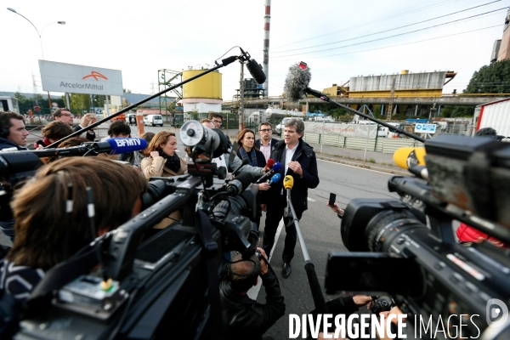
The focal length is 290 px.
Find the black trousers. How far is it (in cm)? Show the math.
Location: (273, 227)
Opposite edges: (276, 197), (283, 261)
Apparent span = sqrt((283 - 276)**2 + (261 - 197)**2) = 64 px
True span ~ 76.3 cm
Depth = focal length * true span / apparent span = 290 * 76.3 / 64 = 345.7 cm
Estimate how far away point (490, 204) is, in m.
0.996
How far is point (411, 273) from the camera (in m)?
1.315
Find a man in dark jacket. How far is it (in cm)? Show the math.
Location: (277, 195)
Opposite edges: (282, 274), (301, 120)
Apparent span = sqrt((301 - 282)**2 + (274 - 120)**2) = 155 px
True span ~ 175.9 cm
Depth = focal length * true span / apparent span = 290 * 175.9 / 155 = 329.1 cm
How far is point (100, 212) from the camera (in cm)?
123.7
